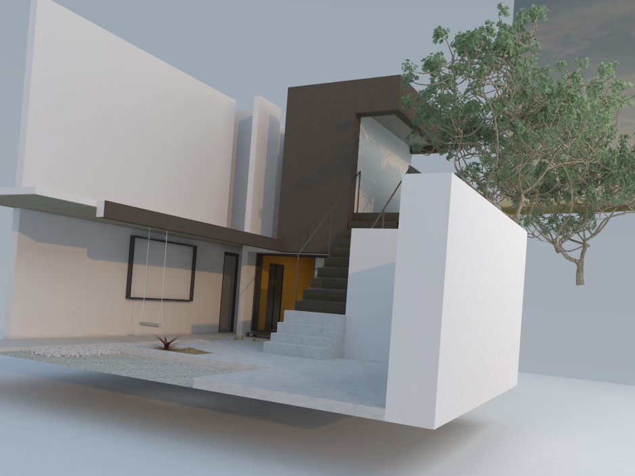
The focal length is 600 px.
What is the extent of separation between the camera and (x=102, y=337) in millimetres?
11425

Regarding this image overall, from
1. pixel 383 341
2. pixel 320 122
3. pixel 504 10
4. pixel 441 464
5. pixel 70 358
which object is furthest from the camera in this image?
pixel 320 122

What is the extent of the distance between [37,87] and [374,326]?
6973mm

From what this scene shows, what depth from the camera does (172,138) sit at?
43.7 ft

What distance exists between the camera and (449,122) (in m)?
11.2

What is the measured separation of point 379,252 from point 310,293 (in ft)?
5.71

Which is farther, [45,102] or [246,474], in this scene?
[45,102]

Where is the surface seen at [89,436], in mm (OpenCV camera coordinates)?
(-2584, 2249, 6686)

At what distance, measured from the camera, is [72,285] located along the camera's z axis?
36.1 ft

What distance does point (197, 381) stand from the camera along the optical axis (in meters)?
6.65

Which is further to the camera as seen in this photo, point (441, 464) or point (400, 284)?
point (441, 464)

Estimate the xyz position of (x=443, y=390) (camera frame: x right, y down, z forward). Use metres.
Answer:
(1.19, 1.44, 5.56)

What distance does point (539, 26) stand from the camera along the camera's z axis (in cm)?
2368

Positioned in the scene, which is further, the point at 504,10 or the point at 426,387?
the point at 504,10

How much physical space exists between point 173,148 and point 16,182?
3796mm

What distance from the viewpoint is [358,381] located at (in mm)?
7356

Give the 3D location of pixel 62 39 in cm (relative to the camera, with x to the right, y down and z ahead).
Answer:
(-447, -347, 1087)

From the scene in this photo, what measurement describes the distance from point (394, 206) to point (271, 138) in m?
3.52

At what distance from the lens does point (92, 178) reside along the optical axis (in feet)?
37.4

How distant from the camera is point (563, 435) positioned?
8.56 metres

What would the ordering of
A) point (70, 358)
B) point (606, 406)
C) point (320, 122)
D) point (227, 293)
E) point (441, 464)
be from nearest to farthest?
point (441, 464)
point (70, 358)
point (606, 406)
point (320, 122)
point (227, 293)

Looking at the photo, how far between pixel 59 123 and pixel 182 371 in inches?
215

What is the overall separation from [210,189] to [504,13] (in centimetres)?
781
